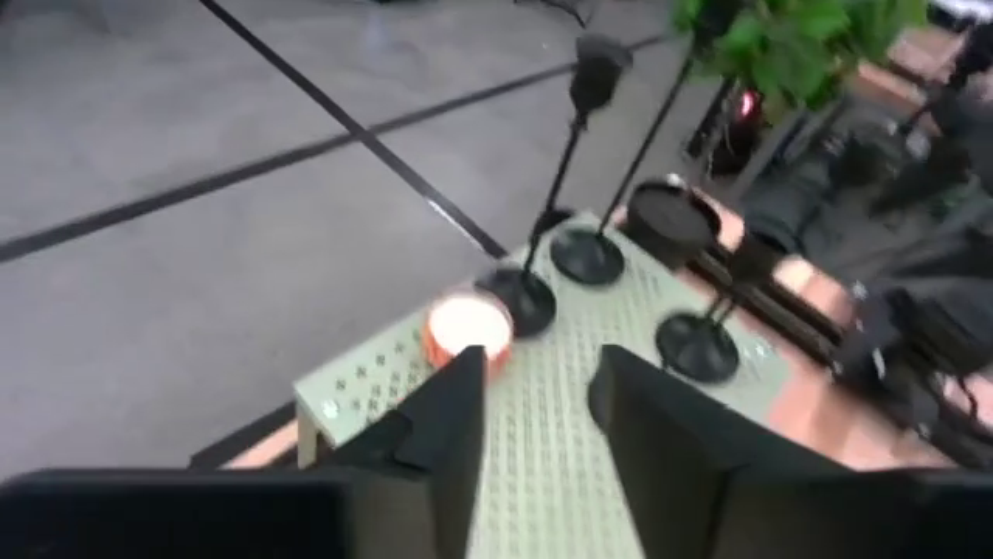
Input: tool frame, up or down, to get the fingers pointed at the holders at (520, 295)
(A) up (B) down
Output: (B) down
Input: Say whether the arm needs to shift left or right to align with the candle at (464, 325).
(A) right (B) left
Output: (B) left
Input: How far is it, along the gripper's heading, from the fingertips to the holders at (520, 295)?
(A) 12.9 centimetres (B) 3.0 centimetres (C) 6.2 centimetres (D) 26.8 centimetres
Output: (D) 26.8 centimetres
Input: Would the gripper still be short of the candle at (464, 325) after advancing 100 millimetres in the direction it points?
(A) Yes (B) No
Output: (A) Yes
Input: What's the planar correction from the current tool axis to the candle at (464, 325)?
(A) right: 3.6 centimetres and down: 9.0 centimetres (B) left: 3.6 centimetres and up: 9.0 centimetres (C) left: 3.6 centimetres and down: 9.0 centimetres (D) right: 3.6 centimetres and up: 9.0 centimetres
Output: (C) left: 3.6 centimetres and down: 9.0 centimetres
